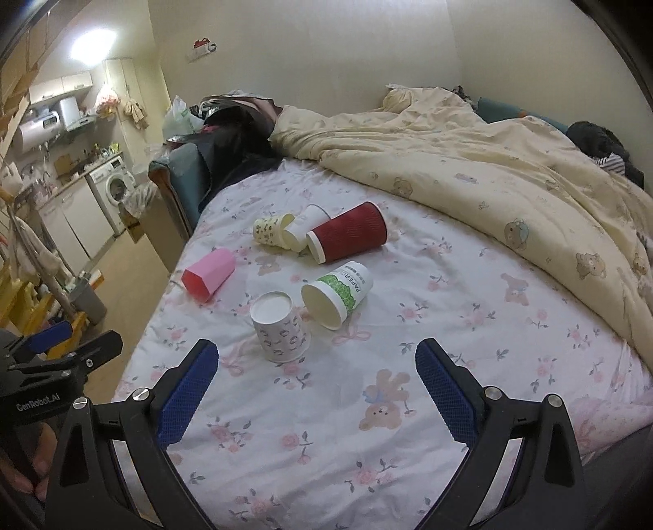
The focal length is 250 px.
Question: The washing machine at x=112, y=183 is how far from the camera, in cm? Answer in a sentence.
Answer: Measured from the camera, the washing machine at x=112, y=183 is 195.9 centimetres away.

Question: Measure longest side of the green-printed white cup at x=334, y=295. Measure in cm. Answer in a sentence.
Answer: The overall length of the green-printed white cup at x=334, y=295 works out to 9.7 centimetres.

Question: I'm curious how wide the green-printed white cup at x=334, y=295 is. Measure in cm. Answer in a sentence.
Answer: In reality, the green-printed white cup at x=334, y=295 is 5.9 centimetres wide.

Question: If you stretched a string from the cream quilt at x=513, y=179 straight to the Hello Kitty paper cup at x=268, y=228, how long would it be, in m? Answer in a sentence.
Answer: The straight-line distance between the cream quilt at x=513, y=179 and the Hello Kitty paper cup at x=268, y=228 is 0.582 metres.

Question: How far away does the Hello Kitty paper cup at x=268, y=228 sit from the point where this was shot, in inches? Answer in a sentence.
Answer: The estimated depth of the Hello Kitty paper cup at x=268, y=228 from the camera is 18.2 inches.

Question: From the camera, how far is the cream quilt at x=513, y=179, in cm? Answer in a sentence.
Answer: In camera coordinates, the cream quilt at x=513, y=179 has a depth of 43.7 centimetres.

